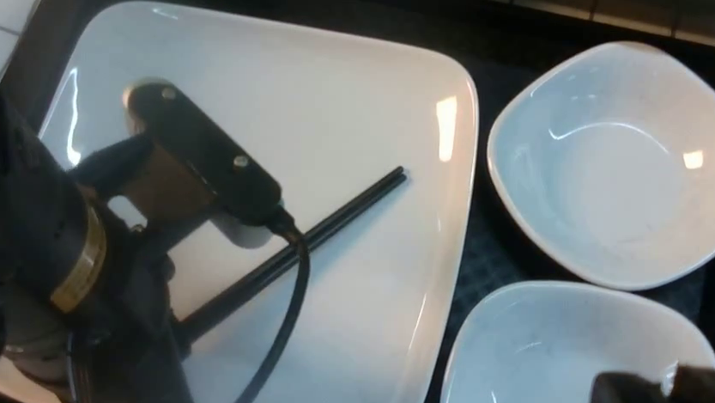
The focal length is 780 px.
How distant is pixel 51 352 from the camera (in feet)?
0.932

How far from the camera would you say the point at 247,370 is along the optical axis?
398 mm

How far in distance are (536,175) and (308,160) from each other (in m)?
0.126

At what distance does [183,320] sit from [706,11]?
1.076 ft

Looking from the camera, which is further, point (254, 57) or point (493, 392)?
point (254, 57)

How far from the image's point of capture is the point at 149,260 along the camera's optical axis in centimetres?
30.5

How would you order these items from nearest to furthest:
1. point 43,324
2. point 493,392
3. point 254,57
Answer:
point 43,324, point 493,392, point 254,57

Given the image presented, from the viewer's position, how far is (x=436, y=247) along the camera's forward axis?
1.358 ft

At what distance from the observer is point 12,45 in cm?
48.9

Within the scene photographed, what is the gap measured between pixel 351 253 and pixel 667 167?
0.178m

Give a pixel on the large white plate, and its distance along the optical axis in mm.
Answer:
(339, 160), 438 mm

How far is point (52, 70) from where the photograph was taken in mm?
457

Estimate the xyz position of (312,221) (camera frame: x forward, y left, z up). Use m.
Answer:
(0.426, 0.025, -0.011)

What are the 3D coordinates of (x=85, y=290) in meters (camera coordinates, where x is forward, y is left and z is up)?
(0.273, 0.095, -0.031)

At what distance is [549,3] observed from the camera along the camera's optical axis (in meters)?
0.473

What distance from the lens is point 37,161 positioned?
0.246m

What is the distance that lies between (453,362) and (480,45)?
19.2 cm

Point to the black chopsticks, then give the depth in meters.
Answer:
[343,216], 0.423 meters

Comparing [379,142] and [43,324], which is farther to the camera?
[379,142]
